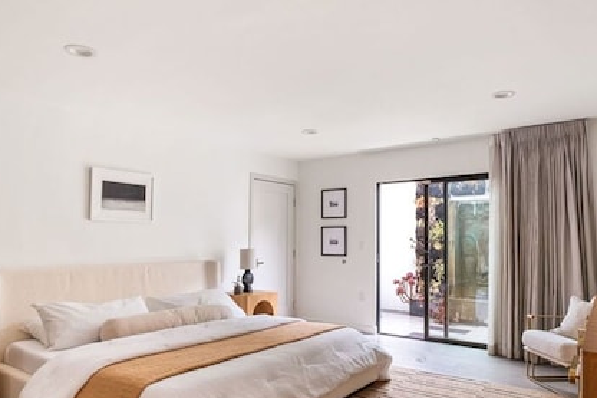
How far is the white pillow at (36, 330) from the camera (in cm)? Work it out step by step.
Edge pixels: (34, 317), (44, 347)
Actual size ≈ 25.2 cm
Size in the image = √((44 - 34)² + (347 - 317)²) = 32 px
Focal length ≈ 430 px
Distance from the camera = focal length × actual size / size in the image = 430 × 25.2 / 32 = 338.6 cm
